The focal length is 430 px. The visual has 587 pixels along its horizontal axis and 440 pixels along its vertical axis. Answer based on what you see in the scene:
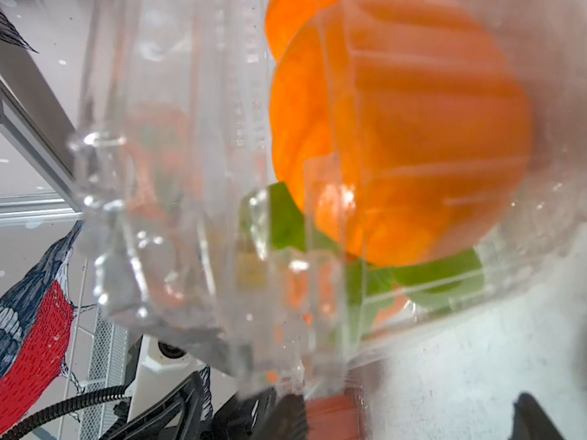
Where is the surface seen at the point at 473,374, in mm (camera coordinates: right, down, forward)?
(67, 54, 155)

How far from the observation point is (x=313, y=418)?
1.300 ft

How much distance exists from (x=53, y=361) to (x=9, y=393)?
6.3 centimetres

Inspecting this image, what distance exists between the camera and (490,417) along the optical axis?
0.144 m

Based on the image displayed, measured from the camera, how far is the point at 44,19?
0.598m

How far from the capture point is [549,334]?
4.06 inches

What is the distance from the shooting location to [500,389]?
0.438 ft

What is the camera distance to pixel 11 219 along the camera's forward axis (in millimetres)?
942

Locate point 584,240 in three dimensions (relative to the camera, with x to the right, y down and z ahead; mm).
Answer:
(65, 5, 85)

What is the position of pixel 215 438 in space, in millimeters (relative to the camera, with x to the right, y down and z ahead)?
(-43, 126, 307)

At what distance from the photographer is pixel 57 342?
2.850 ft

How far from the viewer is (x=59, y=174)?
2.651 ft

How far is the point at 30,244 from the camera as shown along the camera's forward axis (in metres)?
0.932

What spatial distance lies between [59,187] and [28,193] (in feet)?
0.421
